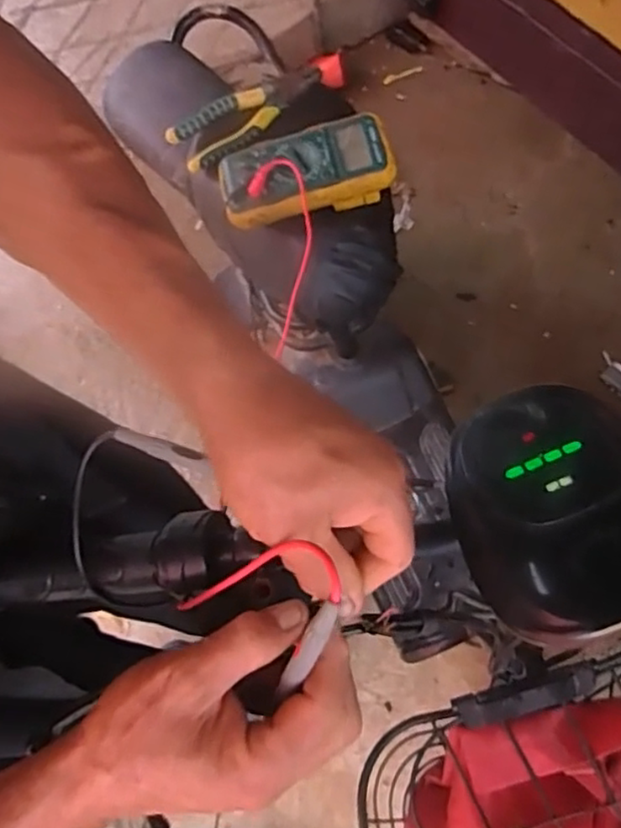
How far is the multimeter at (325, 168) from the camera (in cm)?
72.3
